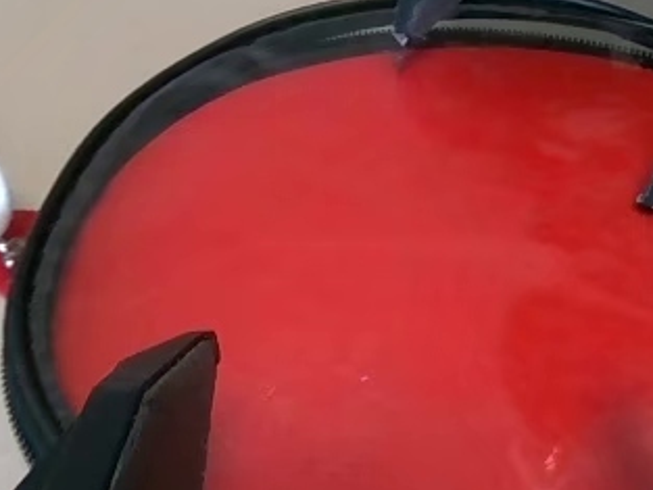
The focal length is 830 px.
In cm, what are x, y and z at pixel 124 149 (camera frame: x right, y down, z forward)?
(-4.6, -2.2, 19.7)

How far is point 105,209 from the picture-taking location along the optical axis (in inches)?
7.29

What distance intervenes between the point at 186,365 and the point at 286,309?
57 millimetres

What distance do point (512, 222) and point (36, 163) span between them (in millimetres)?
114

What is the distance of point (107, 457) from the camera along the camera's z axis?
0.087 meters

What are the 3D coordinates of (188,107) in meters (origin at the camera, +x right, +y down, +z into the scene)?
(-0.033, -0.033, 0.207)

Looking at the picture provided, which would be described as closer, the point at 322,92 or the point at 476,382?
the point at 476,382

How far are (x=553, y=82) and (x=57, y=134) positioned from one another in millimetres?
124

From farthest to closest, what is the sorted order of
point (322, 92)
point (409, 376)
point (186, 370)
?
1. point (322, 92)
2. point (409, 376)
3. point (186, 370)

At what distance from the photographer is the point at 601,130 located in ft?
0.634

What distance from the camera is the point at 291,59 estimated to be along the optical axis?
217mm

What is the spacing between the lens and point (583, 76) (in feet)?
0.679

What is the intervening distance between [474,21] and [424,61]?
0.069ft

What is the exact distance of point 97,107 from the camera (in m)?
0.219

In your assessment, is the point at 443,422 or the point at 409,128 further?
the point at 409,128

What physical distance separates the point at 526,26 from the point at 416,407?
0.396ft

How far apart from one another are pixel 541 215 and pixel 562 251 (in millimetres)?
11

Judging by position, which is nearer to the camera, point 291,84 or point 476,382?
point 476,382

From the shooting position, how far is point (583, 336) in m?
0.154

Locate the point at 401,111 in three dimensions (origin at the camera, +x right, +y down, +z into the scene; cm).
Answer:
(1.8, -3.2, 20.4)

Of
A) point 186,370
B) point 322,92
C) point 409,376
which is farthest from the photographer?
point 322,92

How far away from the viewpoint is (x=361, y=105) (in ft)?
0.677

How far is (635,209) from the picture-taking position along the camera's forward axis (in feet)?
0.574
